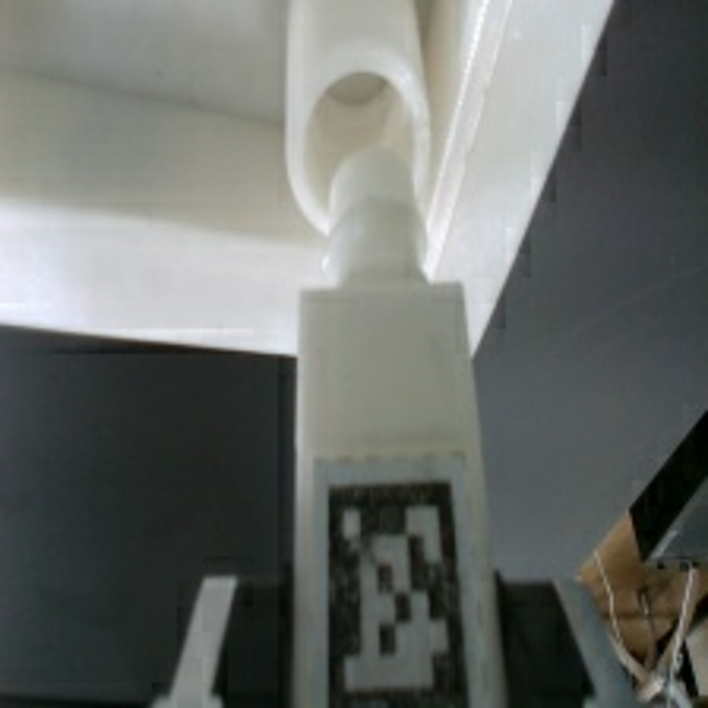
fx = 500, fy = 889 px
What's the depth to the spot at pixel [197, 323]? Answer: Somewhere near 13.4 centimeters.
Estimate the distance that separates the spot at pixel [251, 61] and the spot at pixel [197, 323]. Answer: I get 4.1 centimeters.
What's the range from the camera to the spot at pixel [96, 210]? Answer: Roughly 11.5 centimeters from the viewpoint.
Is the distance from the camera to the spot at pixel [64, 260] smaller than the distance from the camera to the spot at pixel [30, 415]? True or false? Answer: True
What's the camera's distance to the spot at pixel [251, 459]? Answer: That's 22.5 centimeters.
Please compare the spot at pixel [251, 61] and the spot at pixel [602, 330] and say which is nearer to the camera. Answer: The spot at pixel [251, 61], I think.
